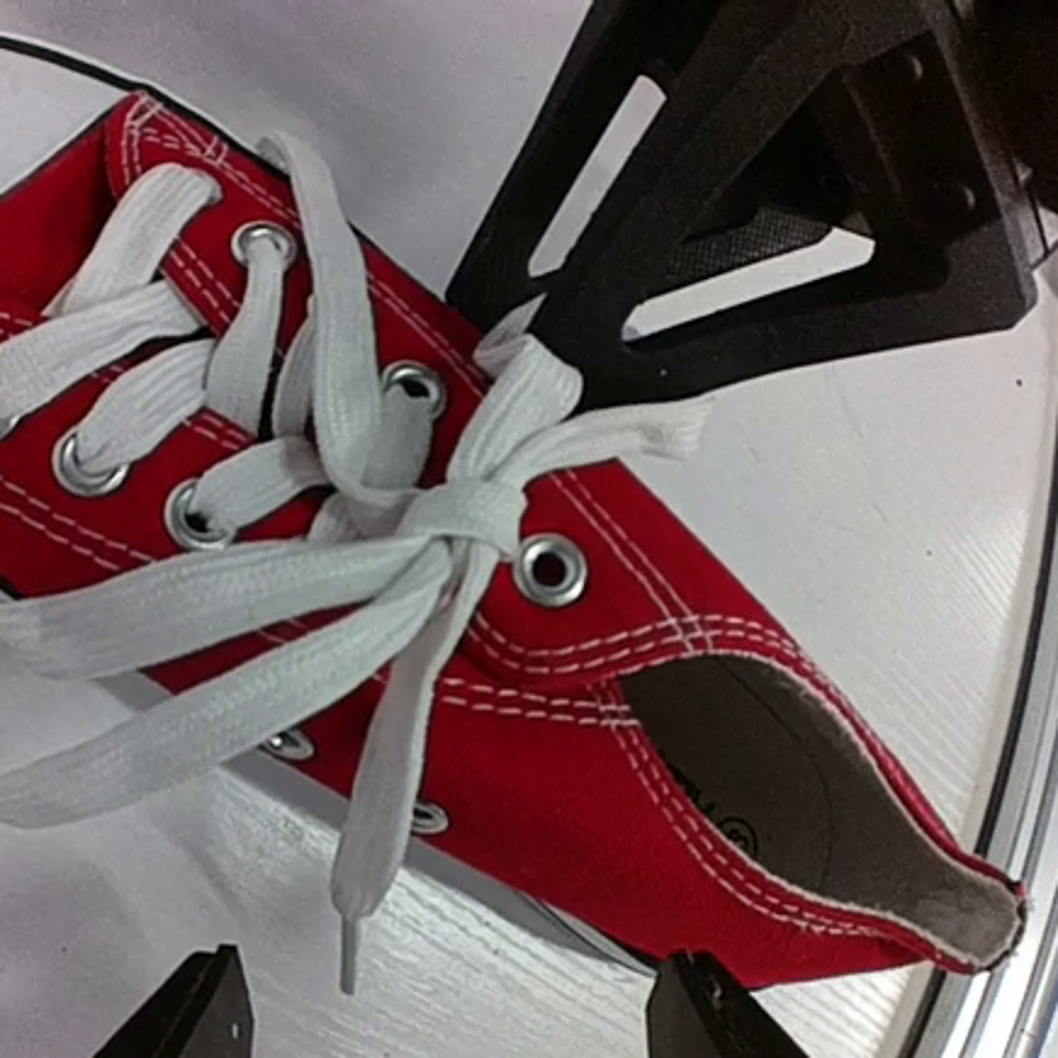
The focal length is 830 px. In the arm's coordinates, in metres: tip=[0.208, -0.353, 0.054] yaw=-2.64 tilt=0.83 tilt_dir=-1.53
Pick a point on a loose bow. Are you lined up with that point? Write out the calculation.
Loose bow: at (470, 516)
Spot straight below the gripper: (339, 928)
Gap right in the image ≈ -0.005 m, ignoring height (the point only appears right of the landing spot because of the viewpoint)
Gap up in the image ≈ 0.055 m
Image right, in the arm's axes = (cos(yaw), sin(yaw)) = (cos(-2.64), sin(-2.64)) = (-0.877, -0.481)
Image up, in the arm's axes = (-sin(yaw), cos(yaw)) = (0.481, -0.877)
Move = gap right × image right + gap up × image up = -0.005 × (-0.877, -0.481) + 0.055 × (0.481, -0.877) = (0.031, -0.046) m
Target = tip + move = (0.208, -0.353) + (0.031, -0.046) = (0.239, -0.399) m
Length of the move = √(0.031² + (-0.046)²) = 0.055 m
Lined up (within 0.02 m)? 0.055 ≥ 0.02, so no
